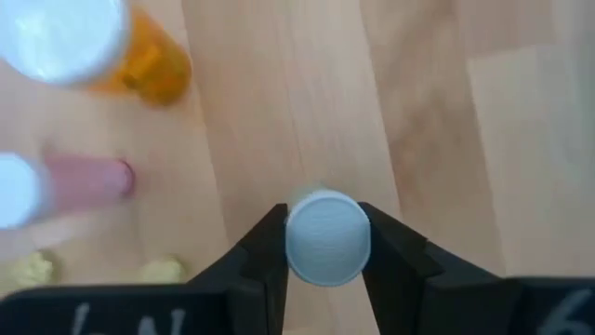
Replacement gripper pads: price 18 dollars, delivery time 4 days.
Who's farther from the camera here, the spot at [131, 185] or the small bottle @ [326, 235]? the spot at [131, 185]
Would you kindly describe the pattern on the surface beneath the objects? It has a wood-like pattern of planks in lighter and darker tan shades.
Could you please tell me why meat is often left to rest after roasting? Resting helps the meat keep its juices when it is cut.
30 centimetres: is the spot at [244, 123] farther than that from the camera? no
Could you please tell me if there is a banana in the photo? No, there is no banana in the photo.
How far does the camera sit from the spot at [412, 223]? roughly 15.6 centimetres
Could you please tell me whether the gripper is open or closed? Closed around an object
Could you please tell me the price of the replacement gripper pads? The replacement gripper pads cost 18 dollars.
